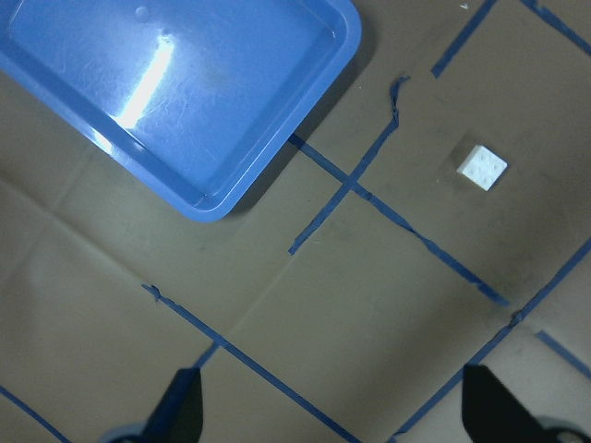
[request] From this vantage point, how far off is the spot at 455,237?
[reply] around 459 millimetres
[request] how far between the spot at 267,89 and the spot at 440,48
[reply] around 178 millimetres
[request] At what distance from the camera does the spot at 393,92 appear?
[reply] around 435 millimetres
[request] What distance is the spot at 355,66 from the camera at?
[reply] around 433 millimetres
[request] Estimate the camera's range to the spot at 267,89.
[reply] around 444 millimetres
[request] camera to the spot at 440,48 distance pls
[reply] around 422 millimetres
